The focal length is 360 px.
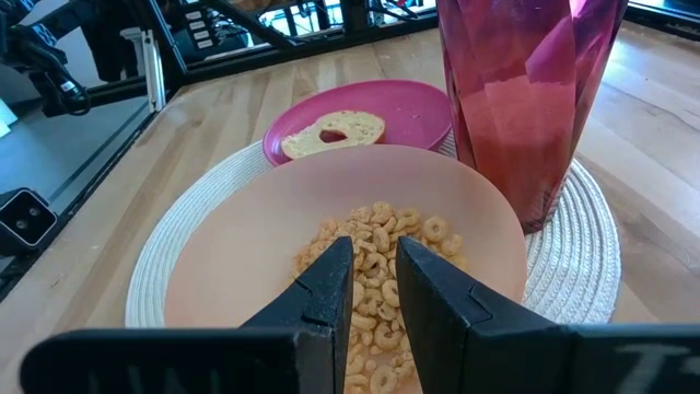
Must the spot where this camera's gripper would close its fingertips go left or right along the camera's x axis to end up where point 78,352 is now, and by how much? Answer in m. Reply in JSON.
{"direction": "left", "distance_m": 0.036}

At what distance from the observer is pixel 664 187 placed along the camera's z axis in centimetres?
25.1

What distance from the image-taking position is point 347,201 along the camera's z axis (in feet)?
0.82

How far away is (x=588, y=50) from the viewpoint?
0.15m

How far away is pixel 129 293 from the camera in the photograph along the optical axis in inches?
10.63

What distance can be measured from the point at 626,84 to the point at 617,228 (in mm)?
227

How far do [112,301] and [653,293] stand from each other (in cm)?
35.7

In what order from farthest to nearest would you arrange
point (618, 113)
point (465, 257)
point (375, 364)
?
point (618, 113) → point (465, 257) → point (375, 364)

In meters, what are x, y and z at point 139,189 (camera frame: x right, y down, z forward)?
(-0.237, -0.009, 0.399)

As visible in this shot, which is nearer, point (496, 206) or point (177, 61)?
point (496, 206)

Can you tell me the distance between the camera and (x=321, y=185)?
246 millimetres

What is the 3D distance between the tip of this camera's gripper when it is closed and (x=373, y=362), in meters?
0.10

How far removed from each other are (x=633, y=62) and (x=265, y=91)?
0.49m

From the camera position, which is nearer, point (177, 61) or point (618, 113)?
point (618, 113)

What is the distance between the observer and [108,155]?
49.0cm

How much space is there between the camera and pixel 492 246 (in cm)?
18.7

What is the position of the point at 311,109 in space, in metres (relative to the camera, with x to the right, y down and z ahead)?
(-0.045, -0.102, 0.415)

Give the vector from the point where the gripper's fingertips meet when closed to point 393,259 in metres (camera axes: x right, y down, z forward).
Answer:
(0.016, 0.019, 0.108)

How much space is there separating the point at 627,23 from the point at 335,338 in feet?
2.12

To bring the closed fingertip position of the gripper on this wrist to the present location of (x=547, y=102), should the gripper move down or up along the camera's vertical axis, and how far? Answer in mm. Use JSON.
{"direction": "up", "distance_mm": 65}

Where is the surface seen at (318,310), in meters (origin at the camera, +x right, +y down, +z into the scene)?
(-0.005, 0.020, 0.063)

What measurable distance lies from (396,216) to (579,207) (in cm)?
13.1

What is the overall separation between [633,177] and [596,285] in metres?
0.12

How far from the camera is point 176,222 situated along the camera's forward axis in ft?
1.09

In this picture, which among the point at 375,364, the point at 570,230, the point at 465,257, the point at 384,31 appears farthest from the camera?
the point at 384,31

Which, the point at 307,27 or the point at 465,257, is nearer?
the point at 465,257

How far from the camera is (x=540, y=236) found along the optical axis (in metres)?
0.23
